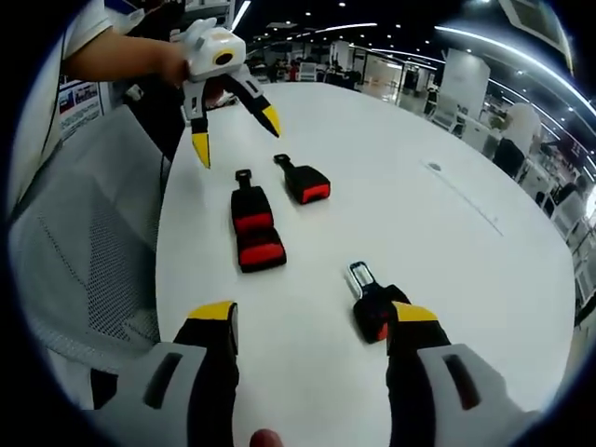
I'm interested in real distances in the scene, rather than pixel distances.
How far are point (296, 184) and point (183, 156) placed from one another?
332mm

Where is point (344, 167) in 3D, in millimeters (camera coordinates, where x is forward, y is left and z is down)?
(393, -82, -113)

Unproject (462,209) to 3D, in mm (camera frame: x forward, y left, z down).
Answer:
(327, -342, -27)

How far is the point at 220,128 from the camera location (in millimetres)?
555

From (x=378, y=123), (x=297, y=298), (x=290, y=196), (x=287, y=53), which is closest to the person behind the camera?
(x=297, y=298)

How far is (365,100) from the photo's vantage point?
0.955 metres

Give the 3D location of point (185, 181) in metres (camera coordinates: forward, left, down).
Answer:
(0.332, 0.232, -0.080)

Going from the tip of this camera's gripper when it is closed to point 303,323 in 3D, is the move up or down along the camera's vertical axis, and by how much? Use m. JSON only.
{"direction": "down", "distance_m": 0.036}

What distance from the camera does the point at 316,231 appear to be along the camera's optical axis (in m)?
0.259

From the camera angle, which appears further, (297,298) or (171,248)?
(171,248)

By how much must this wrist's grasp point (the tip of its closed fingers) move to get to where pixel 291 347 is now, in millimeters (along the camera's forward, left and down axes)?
(27, 16, 53)

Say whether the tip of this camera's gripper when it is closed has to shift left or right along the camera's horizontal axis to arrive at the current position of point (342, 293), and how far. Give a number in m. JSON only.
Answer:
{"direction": "right", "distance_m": 0.036}

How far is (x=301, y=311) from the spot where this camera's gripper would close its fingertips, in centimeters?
6.1

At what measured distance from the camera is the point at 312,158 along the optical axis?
0.410m

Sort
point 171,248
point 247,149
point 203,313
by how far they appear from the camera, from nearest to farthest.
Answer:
point 203,313, point 171,248, point 247,149

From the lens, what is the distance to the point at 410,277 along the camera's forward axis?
0.211 meters

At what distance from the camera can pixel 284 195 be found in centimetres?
31.0

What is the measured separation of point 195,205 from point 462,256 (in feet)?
1.426

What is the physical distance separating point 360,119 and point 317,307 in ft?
2.356

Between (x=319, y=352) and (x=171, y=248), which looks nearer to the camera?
(x=319, y=352)

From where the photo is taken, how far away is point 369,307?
0.536 ft

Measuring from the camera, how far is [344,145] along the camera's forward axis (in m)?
0.479

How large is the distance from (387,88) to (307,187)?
550.0cm

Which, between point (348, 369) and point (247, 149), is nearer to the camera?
point (348, 369)

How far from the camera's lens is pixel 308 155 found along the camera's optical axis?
420 millimetres

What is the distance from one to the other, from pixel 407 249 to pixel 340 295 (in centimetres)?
12.1

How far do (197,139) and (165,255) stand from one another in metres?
0.161
